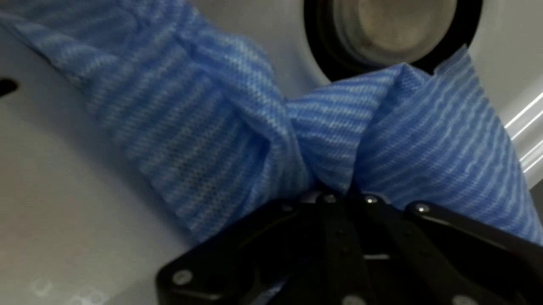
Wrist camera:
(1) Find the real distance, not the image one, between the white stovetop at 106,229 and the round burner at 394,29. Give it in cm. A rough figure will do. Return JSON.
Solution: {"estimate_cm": 19}
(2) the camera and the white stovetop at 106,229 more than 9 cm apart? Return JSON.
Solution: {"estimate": true}
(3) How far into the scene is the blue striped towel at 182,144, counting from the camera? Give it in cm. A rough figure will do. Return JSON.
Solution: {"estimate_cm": 14}
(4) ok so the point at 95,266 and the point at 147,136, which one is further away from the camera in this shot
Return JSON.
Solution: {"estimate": "point at 95,266"}
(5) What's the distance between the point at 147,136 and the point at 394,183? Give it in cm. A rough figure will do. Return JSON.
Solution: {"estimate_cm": 12}
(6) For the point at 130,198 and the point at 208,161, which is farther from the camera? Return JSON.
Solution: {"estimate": "point at 130,198"}
